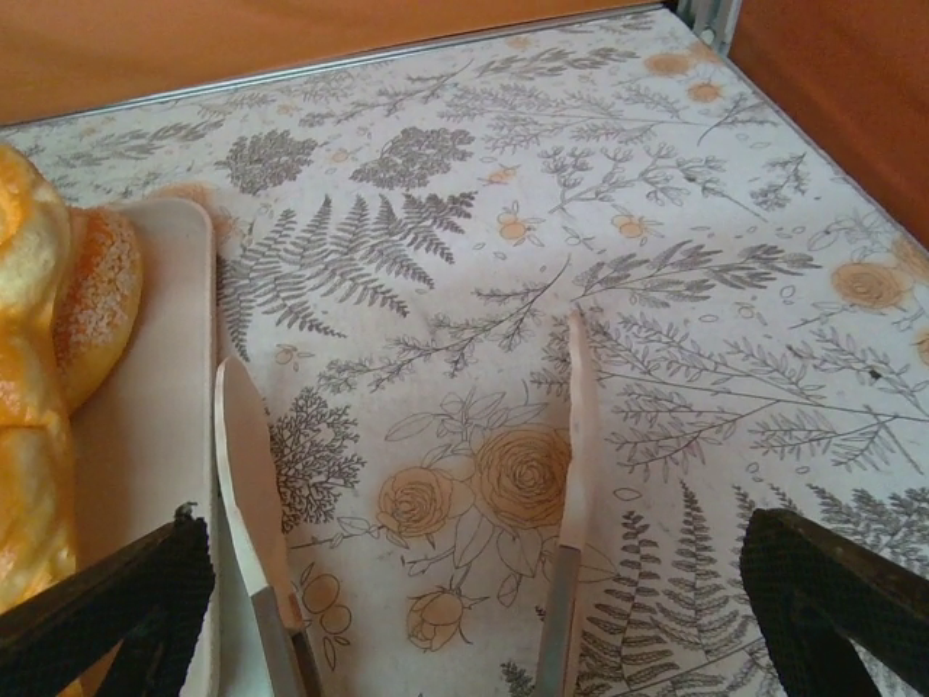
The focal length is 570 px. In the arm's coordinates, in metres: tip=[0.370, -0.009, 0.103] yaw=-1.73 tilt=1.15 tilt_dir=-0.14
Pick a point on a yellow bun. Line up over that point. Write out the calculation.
Yellow bun: at (97, 311)
Going straight down, the gripper lands at: (497, 658)
Offset right in the image ≈ -0.149 m
Offset up in the image ≈ 0.114 m
Image right, in the arm's axes = (cos(yaw), sin(yaw)) = (cos(-1.73), sin(-1.73)) = (-0.159, -0.987)
Image up, in the arm's axes = (-sin(yaw), cos(yaw)) = (0.987, -0.159)
Move = offset right × image right + offset up × image up = -0.149 × (-0.159, -0.987) + 0.114 × (0.987, -0.159) = (0.136, 0.129) m
New position = tip + move = (0.370, -0.009) + (0.136, 0.129) = (0.506, 0.120) m
Length of the move = √(0.136² + 0.129²) = 0.187 m
Already lined up (within 0.02 m)? 0.187 ≥ 0.02, so no
